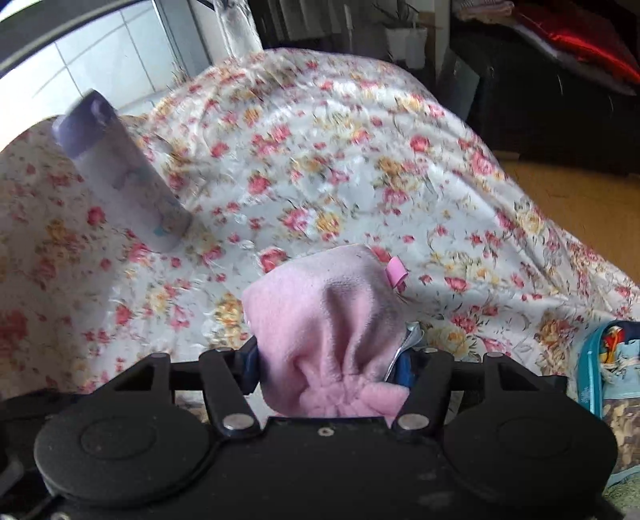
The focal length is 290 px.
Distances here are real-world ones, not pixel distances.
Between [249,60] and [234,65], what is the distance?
0.108 ft

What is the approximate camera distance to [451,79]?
2.555ft

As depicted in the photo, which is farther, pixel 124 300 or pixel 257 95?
pixel 257 95

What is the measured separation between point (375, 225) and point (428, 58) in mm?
845

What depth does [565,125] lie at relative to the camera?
0.622 metres

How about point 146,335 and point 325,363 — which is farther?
point 146,335

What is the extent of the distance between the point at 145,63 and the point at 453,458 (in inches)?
59.22

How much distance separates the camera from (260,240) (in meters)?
0.267

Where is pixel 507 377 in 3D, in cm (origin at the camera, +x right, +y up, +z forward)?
(5.4, -3.4, 7.3)

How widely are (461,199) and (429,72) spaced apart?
80.3cm

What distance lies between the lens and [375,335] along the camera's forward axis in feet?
0.372

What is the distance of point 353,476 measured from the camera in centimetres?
4.2

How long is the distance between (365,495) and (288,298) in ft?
0.304

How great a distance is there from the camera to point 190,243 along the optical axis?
28.4 cm

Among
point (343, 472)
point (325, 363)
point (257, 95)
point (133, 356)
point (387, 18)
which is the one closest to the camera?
point (343, 472)

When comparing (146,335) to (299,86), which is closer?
(146,335)

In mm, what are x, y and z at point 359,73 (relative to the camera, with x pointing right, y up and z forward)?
(55, 333, 448)

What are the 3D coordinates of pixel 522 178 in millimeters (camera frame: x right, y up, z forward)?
(614, 268, 775)

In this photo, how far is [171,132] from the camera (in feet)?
1.267

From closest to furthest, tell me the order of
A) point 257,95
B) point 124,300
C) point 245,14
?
point 124,300 → point 257,95 → point 245,14

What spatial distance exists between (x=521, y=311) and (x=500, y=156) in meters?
0.854

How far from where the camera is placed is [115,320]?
0.808 feet

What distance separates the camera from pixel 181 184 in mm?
315
